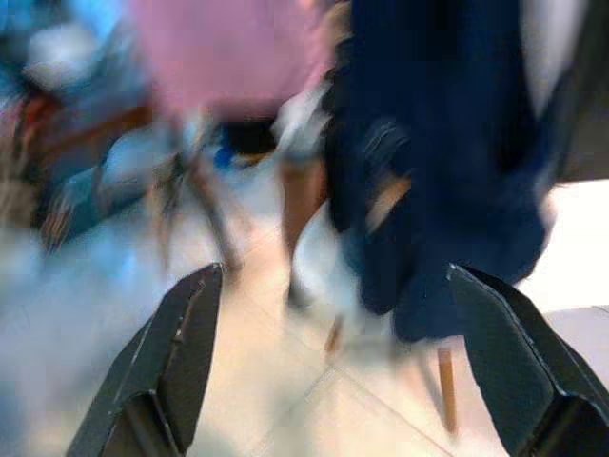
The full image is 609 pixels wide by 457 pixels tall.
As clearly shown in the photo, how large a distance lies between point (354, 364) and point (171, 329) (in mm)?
892

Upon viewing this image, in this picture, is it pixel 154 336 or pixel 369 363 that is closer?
pixel 154 336

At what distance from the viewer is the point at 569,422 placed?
6.7 centimetres

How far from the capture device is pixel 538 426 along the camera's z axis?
70mm

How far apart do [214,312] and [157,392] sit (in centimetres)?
3.2

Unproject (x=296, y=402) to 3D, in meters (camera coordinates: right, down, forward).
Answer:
(-0.023, 0.411, 0.868)

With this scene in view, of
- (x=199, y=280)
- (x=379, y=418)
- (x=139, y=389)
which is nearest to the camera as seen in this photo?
(x=139, y=389)

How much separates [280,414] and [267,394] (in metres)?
0.06

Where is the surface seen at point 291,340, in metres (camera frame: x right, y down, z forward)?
(-0.038, 0.307, 0.990)

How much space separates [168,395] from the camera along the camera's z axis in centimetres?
7.1

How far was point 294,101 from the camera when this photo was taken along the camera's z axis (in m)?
0.67

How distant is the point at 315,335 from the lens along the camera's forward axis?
98.5 cm

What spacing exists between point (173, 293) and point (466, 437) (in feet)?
2.75

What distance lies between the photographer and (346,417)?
32.21 inches

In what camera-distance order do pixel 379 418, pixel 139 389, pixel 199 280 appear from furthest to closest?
1. pixel 379 418
2. pixel 199 280
3. pixel 139 389

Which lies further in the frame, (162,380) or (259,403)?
(259,403)

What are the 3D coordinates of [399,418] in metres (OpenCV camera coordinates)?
(0.193, 0.410, 0.792)

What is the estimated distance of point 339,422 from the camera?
0.81 metres

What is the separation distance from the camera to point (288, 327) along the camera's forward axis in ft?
3.35

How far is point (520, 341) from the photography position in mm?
77

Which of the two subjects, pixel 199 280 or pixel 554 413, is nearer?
pixel 554 413
